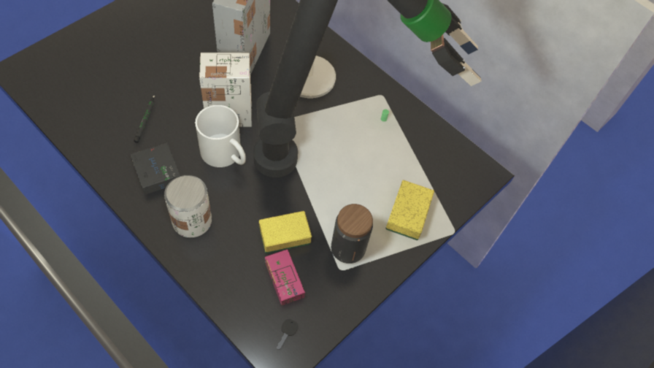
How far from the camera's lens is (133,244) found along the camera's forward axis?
2053 mm

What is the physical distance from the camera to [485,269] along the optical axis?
6.904ft

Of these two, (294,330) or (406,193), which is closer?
(294,330)

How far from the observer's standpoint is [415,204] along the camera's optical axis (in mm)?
1213

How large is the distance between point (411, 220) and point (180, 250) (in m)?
0.435

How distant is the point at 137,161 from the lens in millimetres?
1223

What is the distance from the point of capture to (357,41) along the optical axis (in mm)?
1838

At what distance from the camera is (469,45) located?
1100 millimetres

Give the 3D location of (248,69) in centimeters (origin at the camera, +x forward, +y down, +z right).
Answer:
(119.6, -21.7, -14.9)

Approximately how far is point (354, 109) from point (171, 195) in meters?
0.462

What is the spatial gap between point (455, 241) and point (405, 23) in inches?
48.47

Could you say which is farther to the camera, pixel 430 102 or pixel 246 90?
pixel 430 102

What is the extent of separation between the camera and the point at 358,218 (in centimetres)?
108.7

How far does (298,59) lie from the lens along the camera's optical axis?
99.5 centimetres

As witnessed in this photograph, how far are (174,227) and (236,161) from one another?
0.585 ft

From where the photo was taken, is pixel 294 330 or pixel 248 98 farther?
pixel 248 98

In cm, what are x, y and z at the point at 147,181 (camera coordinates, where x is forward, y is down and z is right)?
(120.2, -0.5, -34.4)

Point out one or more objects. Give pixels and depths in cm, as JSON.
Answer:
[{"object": "sponge", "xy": [410, 209], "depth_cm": 120.6}, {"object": "jar", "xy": [352, 233], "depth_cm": 107.2}, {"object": "box", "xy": [241, 26], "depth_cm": 123.1}]
